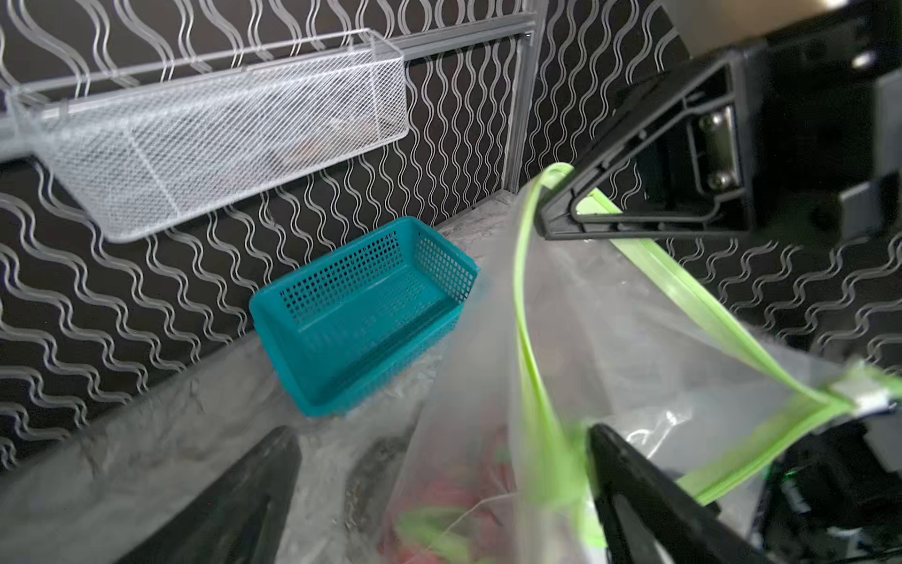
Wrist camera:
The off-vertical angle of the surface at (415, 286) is 89°.
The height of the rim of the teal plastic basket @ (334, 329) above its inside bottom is 10.3cm.
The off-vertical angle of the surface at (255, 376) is 90°.
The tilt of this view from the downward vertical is 43°.
